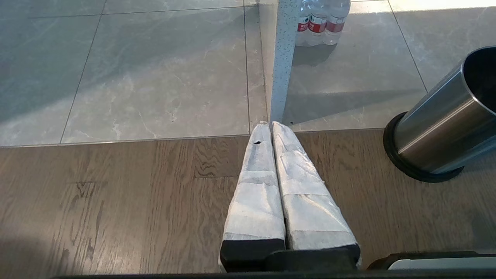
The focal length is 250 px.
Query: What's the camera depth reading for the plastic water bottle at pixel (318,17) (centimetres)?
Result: 85.1
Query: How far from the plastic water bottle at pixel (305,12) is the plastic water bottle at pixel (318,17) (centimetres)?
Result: 5.1
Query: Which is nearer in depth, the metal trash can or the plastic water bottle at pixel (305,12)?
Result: metal trash can
